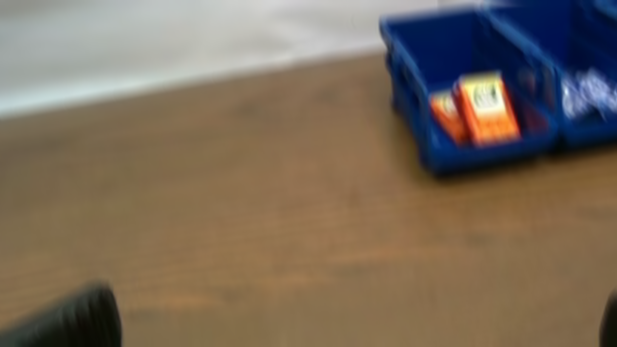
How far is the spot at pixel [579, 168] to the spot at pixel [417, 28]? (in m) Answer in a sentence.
My estimate is 0.19 m.
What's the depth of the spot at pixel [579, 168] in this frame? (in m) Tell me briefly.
Around 0.37 m.
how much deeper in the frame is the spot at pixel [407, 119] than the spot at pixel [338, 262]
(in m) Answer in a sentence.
My estimate is 0.10 m.
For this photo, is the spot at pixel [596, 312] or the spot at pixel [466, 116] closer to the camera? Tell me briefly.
Closer: the spot at pixel [596, 312]
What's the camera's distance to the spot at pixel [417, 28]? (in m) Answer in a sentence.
I'd say 0.46 m.
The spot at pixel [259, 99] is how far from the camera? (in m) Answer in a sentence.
I'd say 0.55 m.
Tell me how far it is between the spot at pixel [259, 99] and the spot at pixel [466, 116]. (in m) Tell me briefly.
Straight line: 0.25 m.
